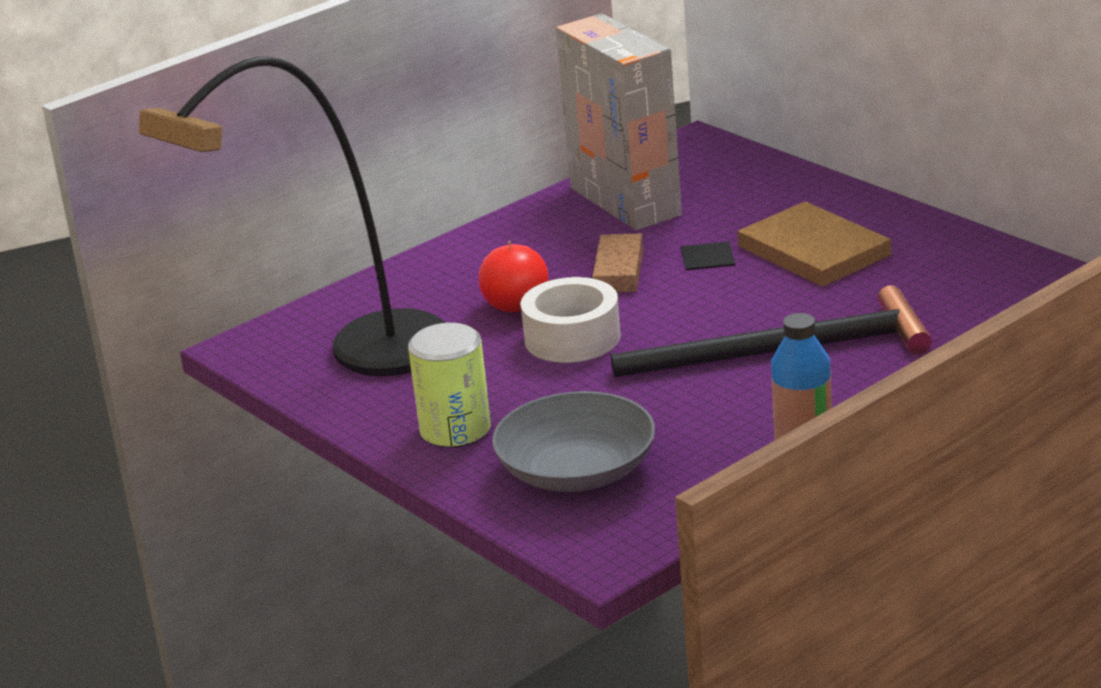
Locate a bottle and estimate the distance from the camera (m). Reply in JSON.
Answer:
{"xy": [799, 376], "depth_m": 2.168}

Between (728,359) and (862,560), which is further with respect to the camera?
(728,359)

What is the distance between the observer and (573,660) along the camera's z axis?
341.3 centimetres

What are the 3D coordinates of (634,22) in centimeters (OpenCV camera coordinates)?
(18.9, -72.5, 508.8)

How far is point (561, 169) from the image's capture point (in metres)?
3.092

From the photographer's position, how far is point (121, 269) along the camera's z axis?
2673mm

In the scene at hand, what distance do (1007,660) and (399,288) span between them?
827 mm

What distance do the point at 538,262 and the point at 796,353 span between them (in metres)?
0.448

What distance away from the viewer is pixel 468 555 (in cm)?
322.0

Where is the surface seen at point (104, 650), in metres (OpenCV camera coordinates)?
(-0.701, 0.482, 3.542)

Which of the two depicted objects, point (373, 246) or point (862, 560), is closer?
point (862, 560)

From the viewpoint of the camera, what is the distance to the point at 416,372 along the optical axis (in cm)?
228.0

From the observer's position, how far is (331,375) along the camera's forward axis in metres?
2.465

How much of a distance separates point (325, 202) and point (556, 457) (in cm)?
70.4

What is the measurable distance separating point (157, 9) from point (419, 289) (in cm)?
228.7

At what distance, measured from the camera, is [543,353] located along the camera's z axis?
2.450 m

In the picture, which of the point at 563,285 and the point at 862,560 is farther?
the point at 563,285

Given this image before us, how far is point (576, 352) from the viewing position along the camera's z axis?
243.7 centimetres
